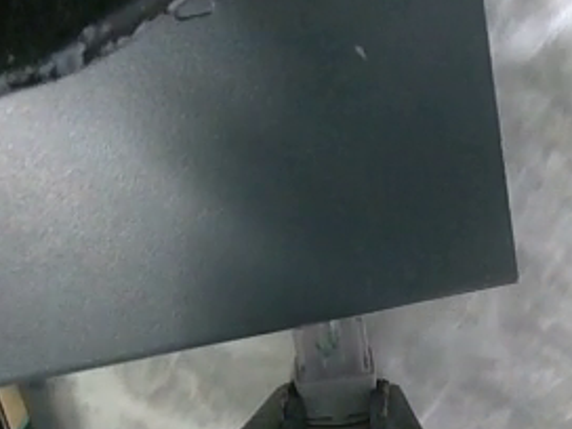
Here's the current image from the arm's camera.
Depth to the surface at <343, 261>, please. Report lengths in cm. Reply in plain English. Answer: From the lens, the surface at <343, 261> is about 12.3 centimeters away.
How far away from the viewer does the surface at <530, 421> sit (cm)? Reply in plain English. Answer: In this image, the depth of the surface at <530, 421> is roughly 15.1 centimeters.
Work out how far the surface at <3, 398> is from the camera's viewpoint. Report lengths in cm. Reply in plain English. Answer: The surface at <3, 398> sits 13.9 centimeters from the camera.
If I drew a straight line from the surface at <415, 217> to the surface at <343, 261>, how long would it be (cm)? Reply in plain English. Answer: From the surface at <415, 217> to the surface at <343, 261> it is 1.2 centimeters.
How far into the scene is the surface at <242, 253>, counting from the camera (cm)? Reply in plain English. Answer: The camera sees the surface at <242, 253> at a depth of 12.1 centimeters.
